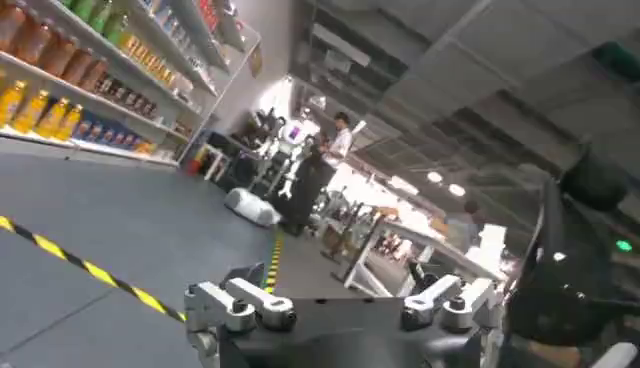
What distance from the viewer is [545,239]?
3.005 ft

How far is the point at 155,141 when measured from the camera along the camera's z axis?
3.405 m

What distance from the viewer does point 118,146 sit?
2733 millimetres

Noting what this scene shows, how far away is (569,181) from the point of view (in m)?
1.079

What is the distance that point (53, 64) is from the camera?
5.315 ft

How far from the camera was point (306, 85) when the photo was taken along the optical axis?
7.612 m

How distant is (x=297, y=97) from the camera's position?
7602 mm

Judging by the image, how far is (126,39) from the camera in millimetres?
1983

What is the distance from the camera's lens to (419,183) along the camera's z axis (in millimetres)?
7157
